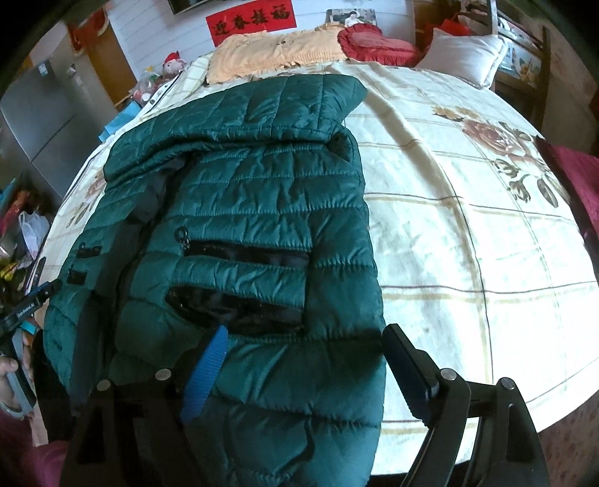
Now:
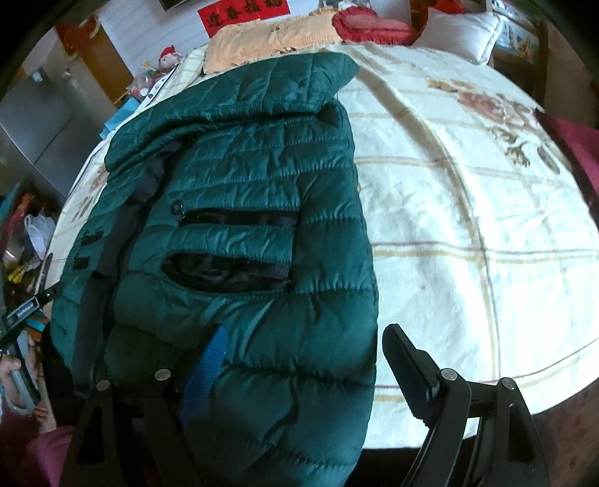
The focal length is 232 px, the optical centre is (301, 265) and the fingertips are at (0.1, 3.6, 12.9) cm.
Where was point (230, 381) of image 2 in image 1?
[244, 420]
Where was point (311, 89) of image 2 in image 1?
[322, 116]
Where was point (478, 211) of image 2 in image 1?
[480, 252]
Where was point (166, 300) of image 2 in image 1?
[172, 334]
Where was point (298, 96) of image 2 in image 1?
[309, 123]
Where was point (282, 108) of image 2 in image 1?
[292, 134]
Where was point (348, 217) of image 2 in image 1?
[361, 264]
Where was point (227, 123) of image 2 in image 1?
[232, 144]
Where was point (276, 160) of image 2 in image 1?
[286, 193]
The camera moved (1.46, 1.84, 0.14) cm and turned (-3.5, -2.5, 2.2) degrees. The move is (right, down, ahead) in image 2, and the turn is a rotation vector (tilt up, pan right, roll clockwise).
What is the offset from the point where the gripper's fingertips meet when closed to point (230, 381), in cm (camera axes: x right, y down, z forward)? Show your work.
In image 1: (244, 420)
Lens distortion: noticeable, but triangulation still works here
With the camera's turn undone = (244, 420) rotated by (3.5, 2.5, -2.2) degrees = (262, 401)
Parallax in x = 262 − 230 = 32 px
Pixels from centre = 262 − 301 = -39 px
Depth = (focal length × move right − pixels from centre × move ahead) ÷ parallax = (232 × 1.46 − (-39) × 0.14) ÷ 32 = (338.72 − (-5.46)) ÷ 32 = 344.18 ÷ 32 = 10.8 cm
Right of the camera ≈ -3.8 cm
Down from the camera ≈ 6.1 cm
Offset = (right, down, depth) − fingertips = (-3.8, 6.1, 10.8) − (0.1, 3.6, 12.9) = (-3.9, 2.5, -2.1) cm
Between the fingers? no
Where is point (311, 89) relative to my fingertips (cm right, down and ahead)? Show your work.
In image 1: (322, 116)
Lens distortion: noticeable, but triangulation still works here
With the camera's turn undone = (322, 116) rotated by (3.5, 2.5, -2.2) degrees = (327, 93)
Parallax in x = 327 − 311 = 16 px
Pixels from centre = 327 − 301 = 26 px
Depth = (focal length × move right − pixels from centre × move ahead) ÷ parallax = (232 × 1.46 − 26 × 0.14) ÷ 16 = (338.72 − 3.64) ÷ 16 = 335.08 ÷ 16 = 20.9 cm
Right of the camera ≈ 1.1 cm
Down from the camera ≈ -20.3 cm
Offset = (right, down, depth) − fingertips = (1.1, -20.3, 20.9) − (0.1, 3.6, 12.9) = (1.0, -23.9, 8.0) cm
Between the fingers? no
